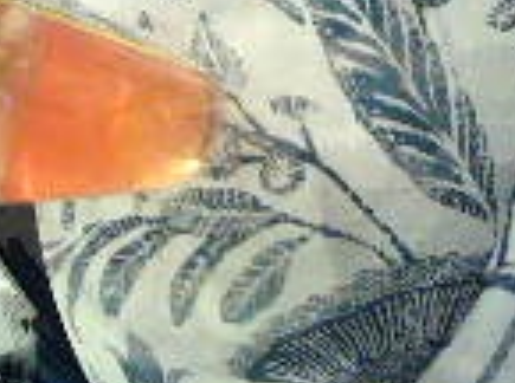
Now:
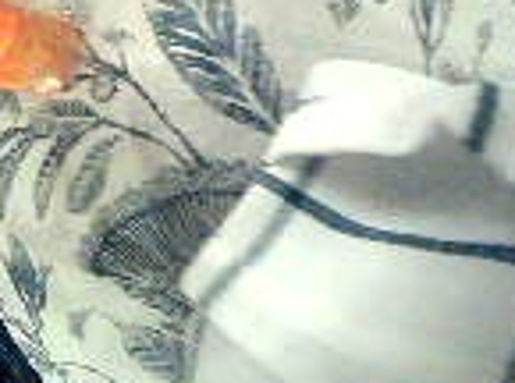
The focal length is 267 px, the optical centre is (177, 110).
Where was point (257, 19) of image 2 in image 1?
[467, 82]
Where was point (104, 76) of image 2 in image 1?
[280, 158]
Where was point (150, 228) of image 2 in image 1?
[339, 337]
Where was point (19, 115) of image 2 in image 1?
[143, 201]
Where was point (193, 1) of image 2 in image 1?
[395, 59]
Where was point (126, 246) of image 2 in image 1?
[301, 355]
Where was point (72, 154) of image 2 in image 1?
[232, 255]
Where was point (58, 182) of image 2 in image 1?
[208, 287]
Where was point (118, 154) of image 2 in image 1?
[303, 257]
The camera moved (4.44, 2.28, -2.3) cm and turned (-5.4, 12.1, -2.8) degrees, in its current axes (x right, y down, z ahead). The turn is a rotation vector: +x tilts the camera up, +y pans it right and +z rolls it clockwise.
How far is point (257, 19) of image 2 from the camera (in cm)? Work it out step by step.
Match in image 1: (467, 82)
Lens distortion: too large to triangulate
Estimated depth ≈ 9.1 cm
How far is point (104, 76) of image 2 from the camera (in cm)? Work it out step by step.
Match in image 1: (280, 158)
Lens distortion: small
With the camera's turn undone = (280, 158) rotated by (5.4, -12.1, 2.8) degrees = (217, 134)
Shift in x = 217 − 104 = 113 px
Pixels from centre = 217 − 177 = 40 px
Depth = (focal length × move right − pixels from centre × move ahead) ÷ shift = (267 × 4.44 − 40 × (-2.3)) ÷ 113 = (1185.48 − (-92)) ÷ 113 = 1277.48 ÷ 113 = 11.3 cm
